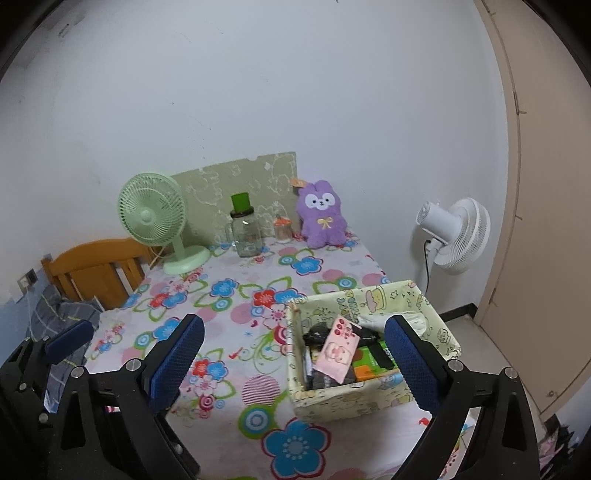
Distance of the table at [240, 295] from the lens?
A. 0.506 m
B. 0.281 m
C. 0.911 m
A
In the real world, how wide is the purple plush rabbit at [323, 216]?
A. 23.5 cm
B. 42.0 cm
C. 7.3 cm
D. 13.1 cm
D
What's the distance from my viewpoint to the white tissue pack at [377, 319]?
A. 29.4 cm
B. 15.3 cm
A
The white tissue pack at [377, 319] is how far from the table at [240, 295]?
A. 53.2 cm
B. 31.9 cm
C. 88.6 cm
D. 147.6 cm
B
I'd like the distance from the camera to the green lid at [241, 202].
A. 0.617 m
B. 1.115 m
A
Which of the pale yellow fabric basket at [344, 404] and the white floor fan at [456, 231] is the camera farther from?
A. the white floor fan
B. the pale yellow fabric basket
A
